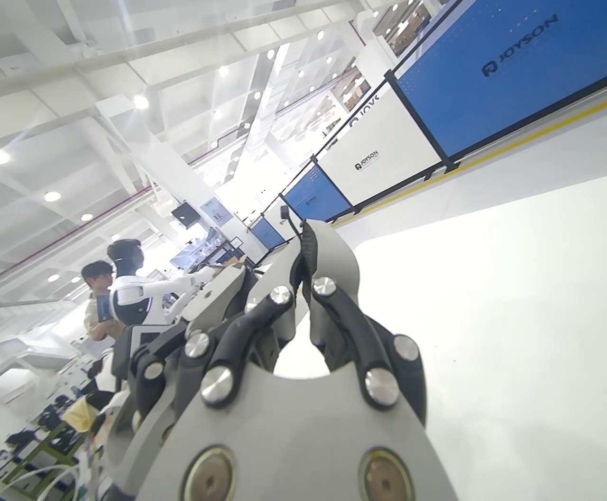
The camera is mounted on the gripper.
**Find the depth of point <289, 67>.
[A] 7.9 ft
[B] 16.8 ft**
B

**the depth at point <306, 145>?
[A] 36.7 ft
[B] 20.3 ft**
B

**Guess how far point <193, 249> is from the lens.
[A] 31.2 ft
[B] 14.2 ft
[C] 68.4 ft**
B

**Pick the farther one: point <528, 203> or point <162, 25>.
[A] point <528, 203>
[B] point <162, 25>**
B

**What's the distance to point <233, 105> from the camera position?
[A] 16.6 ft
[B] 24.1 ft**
A

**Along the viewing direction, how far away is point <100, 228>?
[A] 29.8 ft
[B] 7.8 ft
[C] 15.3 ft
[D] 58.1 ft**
C

